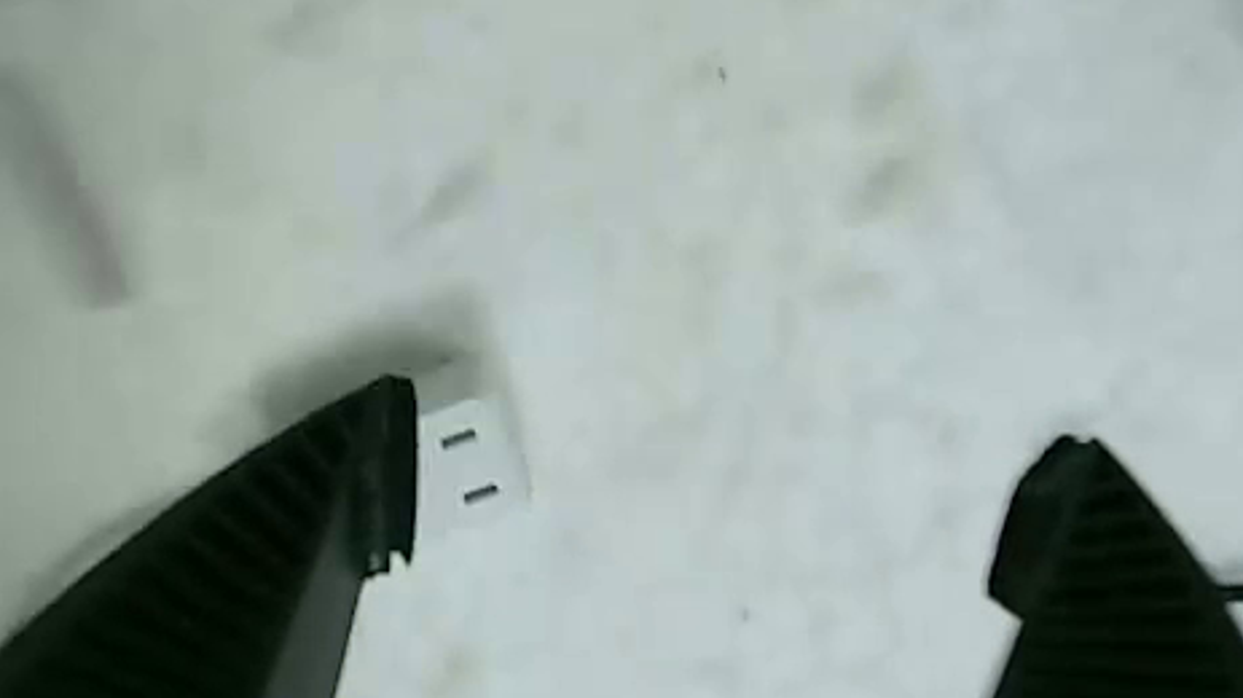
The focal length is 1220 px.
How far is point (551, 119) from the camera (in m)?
0.249
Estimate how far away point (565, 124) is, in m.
0.250
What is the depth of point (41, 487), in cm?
26.1
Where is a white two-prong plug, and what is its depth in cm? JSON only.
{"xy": [473, 479], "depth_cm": 24.2}
